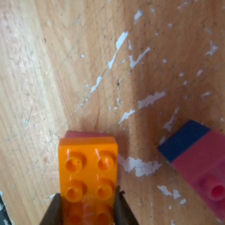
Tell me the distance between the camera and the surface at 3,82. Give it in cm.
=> Approx. 9.2 cm
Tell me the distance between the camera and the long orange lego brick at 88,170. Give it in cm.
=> Approx. 8.1 cm
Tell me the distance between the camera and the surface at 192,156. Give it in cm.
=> Approx. 9.6 cm
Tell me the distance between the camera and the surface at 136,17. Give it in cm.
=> Approx. 9.9 cm
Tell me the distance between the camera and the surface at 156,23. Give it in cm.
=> Approx. 10.2 cm
